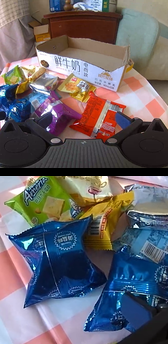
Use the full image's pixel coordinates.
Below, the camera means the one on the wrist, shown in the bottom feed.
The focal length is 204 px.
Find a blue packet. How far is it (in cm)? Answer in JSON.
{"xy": [63, 262], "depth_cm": 17.6}
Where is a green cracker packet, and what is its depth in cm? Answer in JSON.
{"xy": [44, 199], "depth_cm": 23.1}
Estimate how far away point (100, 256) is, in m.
0.227
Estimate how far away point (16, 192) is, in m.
0.308
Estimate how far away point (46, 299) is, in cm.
21.1
